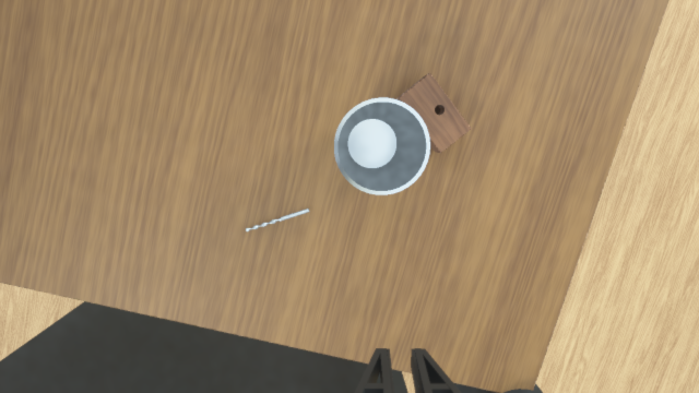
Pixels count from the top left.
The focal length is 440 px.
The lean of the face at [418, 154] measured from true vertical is 9°.
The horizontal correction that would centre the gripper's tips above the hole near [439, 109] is 10.9cm.
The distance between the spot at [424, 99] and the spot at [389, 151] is 5.7cm.
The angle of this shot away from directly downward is 9°.
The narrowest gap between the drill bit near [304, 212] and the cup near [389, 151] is 6.0cm.
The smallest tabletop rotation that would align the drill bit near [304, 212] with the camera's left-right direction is 18°.
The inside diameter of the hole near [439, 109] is 0.9cm.
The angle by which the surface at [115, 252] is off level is 0°.
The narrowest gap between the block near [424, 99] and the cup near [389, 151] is 1.3cm.
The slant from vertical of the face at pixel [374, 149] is 90°.
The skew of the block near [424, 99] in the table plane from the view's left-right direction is 51°.
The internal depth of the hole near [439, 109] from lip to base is 1.6cm.
